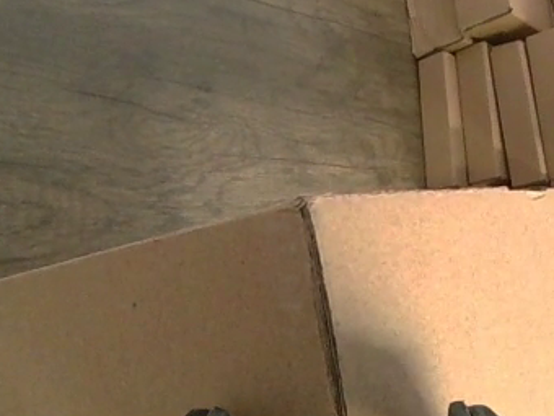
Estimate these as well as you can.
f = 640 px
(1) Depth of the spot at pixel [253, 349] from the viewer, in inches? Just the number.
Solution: 3.6
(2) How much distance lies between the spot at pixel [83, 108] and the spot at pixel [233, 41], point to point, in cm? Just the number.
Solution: 13.2
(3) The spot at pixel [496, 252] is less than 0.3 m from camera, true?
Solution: Yep.
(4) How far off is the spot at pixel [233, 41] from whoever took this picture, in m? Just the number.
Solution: 0.450
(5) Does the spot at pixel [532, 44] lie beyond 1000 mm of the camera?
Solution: Nope.
